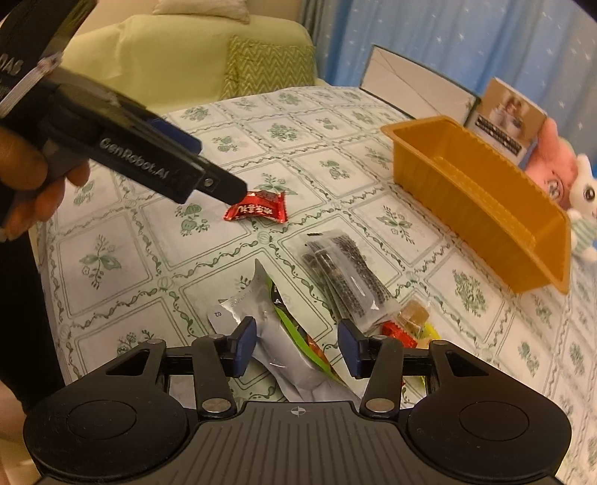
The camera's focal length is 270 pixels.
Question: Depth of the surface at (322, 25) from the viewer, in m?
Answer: 1.066 meters

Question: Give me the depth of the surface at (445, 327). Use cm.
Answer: 20.5 centimeters

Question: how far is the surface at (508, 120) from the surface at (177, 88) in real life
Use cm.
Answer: 122.9 centimeters

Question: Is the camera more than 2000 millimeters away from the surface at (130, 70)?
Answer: no

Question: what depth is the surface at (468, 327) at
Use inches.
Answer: 8.2 inches

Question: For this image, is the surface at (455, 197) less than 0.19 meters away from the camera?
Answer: no

